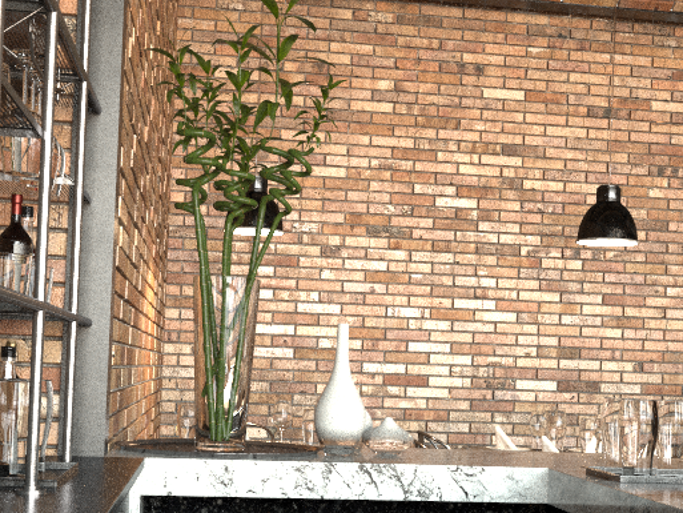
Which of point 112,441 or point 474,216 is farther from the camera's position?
point 474,216

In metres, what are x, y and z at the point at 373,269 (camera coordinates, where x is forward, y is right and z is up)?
(7.51, 0.20, -0.09)

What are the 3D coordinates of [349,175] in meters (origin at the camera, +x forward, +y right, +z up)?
(7.56, 0.05, 0.51)

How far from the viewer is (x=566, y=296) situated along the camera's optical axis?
25.1ft

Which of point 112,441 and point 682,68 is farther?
point 682,68

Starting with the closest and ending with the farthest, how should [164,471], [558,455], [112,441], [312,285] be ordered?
[164,471] → [112,441] → [558,455] → [312,285]

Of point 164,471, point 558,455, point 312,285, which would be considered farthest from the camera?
point 312,285

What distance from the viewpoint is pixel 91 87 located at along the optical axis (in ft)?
9.71

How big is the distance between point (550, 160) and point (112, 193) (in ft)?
16.2

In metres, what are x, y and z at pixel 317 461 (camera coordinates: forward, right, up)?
(3.24, -0.07, -0.57)

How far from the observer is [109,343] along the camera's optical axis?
10.6 feet

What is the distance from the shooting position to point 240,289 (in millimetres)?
3515

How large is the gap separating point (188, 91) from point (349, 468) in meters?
4.65

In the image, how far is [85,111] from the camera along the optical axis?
9.43 ft

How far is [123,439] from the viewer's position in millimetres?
4022

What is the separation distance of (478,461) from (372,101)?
176 inches

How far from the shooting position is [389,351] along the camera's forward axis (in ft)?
24.6

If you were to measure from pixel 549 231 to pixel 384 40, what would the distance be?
63.8 inches

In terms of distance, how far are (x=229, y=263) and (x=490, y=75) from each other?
4.39 meters

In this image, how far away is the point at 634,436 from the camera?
2974mm

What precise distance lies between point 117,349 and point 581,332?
15.2 ft

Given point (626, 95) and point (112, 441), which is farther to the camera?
point (626, 95)

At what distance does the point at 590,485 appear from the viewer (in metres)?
2.92
